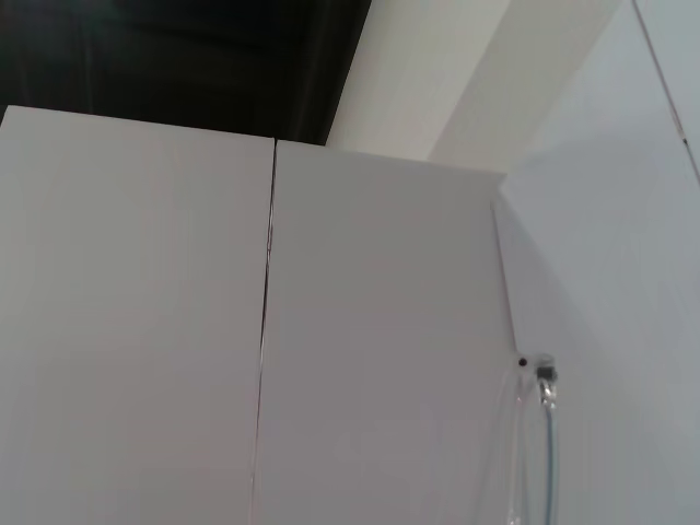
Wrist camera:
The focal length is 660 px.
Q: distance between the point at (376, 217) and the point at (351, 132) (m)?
Approx. 1.896m.
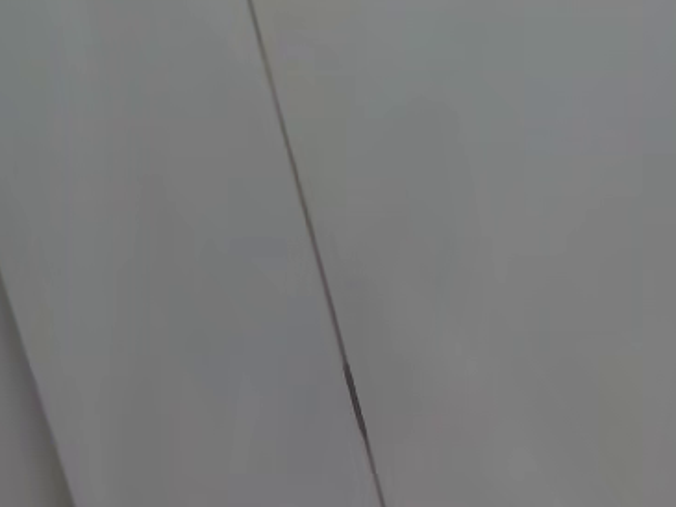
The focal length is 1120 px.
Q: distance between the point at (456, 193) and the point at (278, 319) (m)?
Approx. 0.189m.
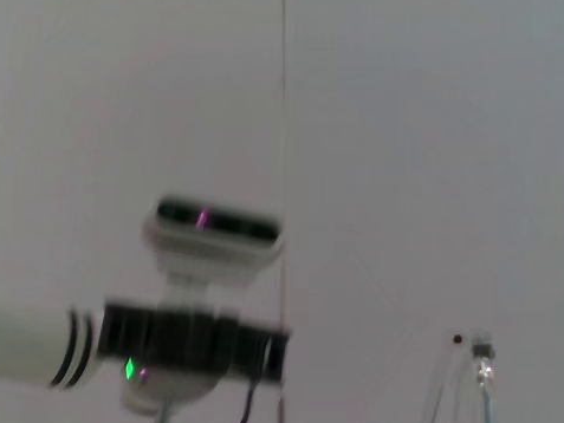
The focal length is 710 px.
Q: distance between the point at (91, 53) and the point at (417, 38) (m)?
Approx. 0.352m.
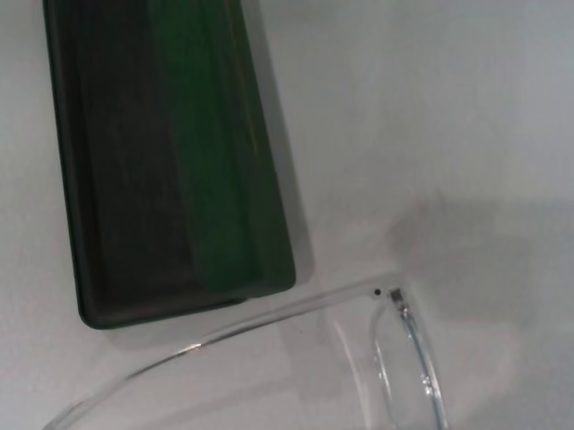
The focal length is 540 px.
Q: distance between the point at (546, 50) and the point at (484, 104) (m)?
Approx. 0.045m.
